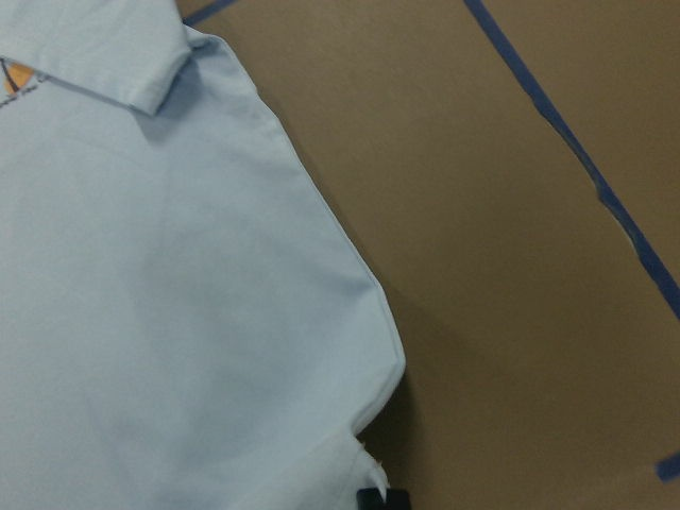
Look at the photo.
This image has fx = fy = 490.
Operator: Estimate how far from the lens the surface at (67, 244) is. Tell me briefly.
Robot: 342 mm.
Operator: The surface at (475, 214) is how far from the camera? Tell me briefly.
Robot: Maybe 306 mm.
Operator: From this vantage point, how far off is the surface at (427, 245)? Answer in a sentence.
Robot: That's 308 mm.
